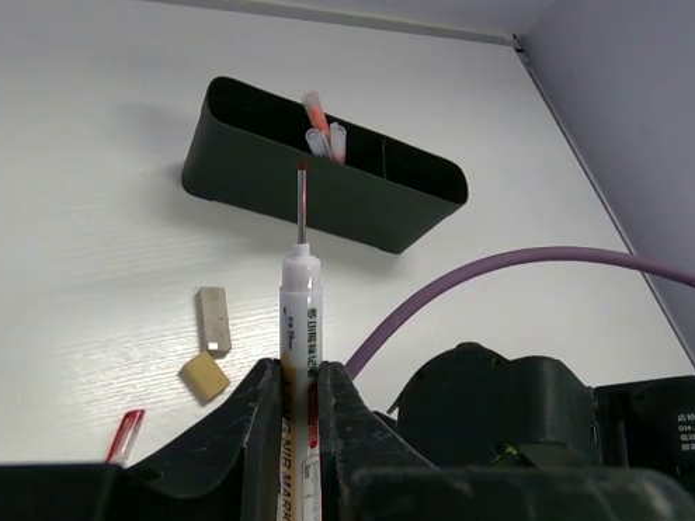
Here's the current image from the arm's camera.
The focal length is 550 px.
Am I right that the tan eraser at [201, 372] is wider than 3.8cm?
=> no
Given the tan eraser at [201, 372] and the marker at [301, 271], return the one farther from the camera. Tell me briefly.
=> Farther: the tan eraser
